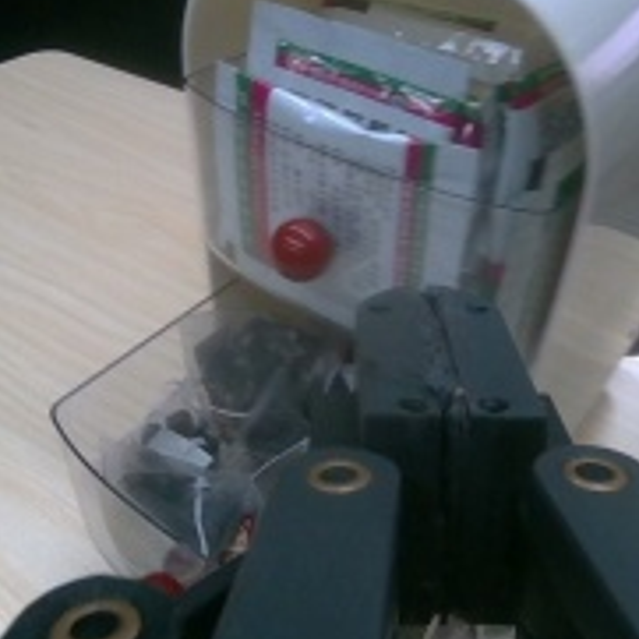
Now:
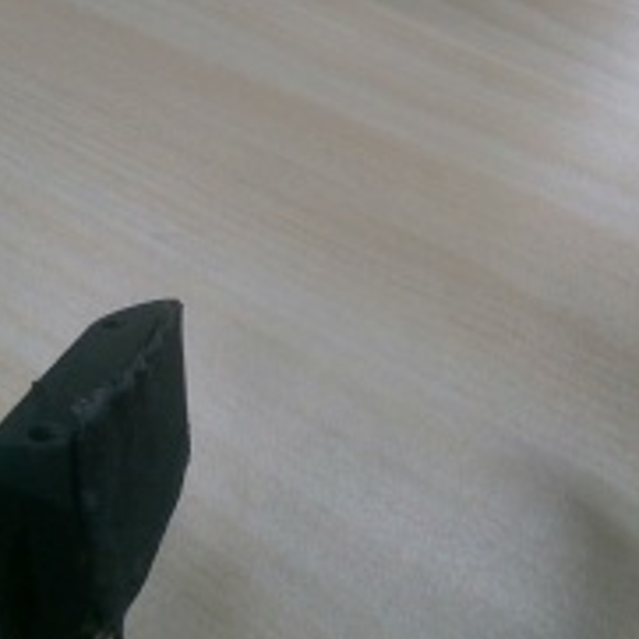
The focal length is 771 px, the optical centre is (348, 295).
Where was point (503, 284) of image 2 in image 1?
out of view
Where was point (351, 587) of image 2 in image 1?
out of view
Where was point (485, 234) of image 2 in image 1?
out of view
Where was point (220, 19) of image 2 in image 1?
out of view
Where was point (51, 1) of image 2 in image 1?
out of view
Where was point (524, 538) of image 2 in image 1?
out of view
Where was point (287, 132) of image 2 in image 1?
out of view
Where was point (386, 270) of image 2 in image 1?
out of view
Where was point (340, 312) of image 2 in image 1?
out of view
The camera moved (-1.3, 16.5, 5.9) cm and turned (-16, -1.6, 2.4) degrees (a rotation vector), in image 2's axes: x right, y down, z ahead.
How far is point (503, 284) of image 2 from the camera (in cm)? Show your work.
Same point in image 1: out of view, so can't triangulate
Depth by eye ≈ 14.2 cm
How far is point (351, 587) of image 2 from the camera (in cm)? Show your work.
Same point in image 1: out of view, so can't triangulate
Depth by eye ≈ 11.2 cm
